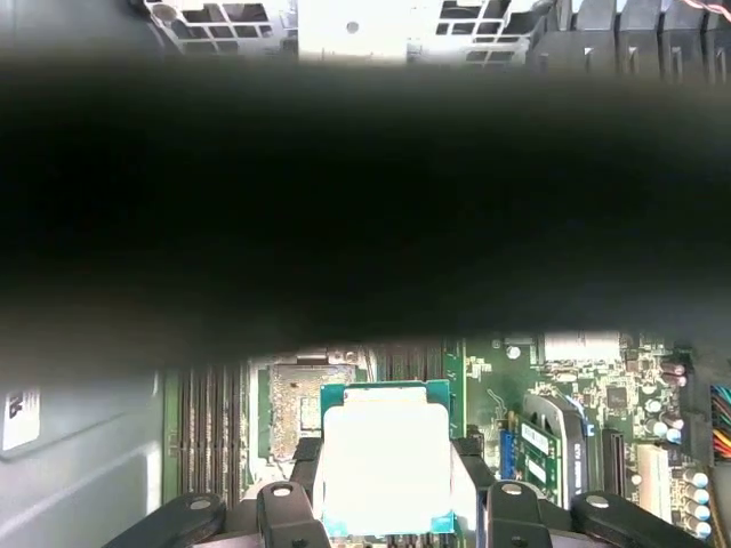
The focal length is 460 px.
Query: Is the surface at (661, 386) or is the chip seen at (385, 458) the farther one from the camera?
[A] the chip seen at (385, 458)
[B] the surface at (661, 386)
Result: [B]
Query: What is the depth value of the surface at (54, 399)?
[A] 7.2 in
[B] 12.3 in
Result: [A]
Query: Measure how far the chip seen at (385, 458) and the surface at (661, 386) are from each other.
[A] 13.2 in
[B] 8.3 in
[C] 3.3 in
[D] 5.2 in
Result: [B]
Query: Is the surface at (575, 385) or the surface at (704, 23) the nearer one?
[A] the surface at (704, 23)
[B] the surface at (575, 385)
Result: [A]
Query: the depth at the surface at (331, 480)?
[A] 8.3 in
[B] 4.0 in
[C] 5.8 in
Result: [C]
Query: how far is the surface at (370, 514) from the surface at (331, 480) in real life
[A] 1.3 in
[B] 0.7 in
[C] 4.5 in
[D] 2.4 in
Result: [B]
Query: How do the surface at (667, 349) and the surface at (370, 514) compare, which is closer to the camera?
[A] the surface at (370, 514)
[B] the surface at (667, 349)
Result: [A]
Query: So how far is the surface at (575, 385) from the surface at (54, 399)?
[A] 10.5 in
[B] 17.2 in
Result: [A]
